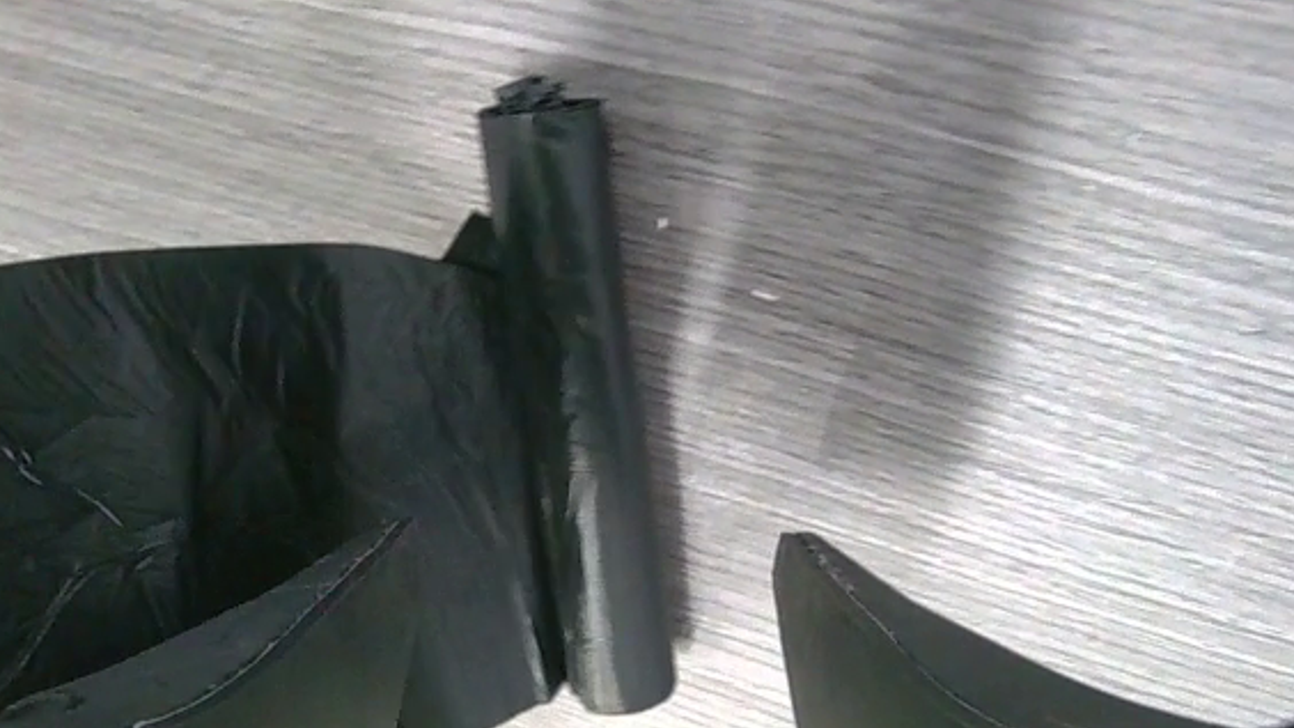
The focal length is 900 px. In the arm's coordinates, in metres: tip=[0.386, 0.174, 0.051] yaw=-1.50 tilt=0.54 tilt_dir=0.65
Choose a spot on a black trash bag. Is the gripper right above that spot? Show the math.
Black trash bag: at (246, 524)
Going straight down, the gripper lands at: (627, 498)
Offset right in the image ≈ -0.086 m
Offset up in the image ≈ -0.021 m
Image right, in the arm's axes = (cos(yaw), sin(yaw)) = (cos(-1.50), sin(-1.50)) = (0.071, -0.997)
Image up, in the arm's axes = (-sin(yaw), cos(yaw)) = (0.997, 0.071)
Move = offset right × image right + offset up × image up = -0.086 × (0.071, -0.997) + (-0.021) × (0.997, 0.071) = (-0.027, 0.084) m
New position = tip + move = (0.386, 0.174) + (-0.027, 0.084) = (0.359, 0.258) m
Length of the move = √((-0.027)² + 0.084²) = 0.088 m
Lined up (within 0.02 m)? 0.088 ≥ 0.02, so no
